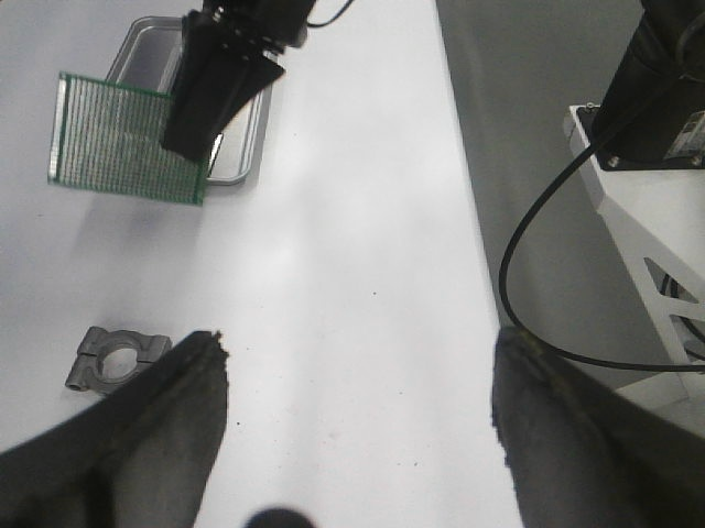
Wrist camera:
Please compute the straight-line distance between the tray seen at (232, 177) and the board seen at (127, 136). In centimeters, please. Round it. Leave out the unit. 12
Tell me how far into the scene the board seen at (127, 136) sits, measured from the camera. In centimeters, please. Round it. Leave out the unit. 32
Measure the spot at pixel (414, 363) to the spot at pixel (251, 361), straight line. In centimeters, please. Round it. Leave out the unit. 10
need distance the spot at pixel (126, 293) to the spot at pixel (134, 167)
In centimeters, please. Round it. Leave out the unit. 9
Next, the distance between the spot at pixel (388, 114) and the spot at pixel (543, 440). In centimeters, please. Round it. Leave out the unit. 43
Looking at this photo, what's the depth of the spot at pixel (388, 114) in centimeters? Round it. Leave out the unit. 50
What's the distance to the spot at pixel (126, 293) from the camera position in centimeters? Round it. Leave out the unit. 37
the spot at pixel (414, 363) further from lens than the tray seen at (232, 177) No.
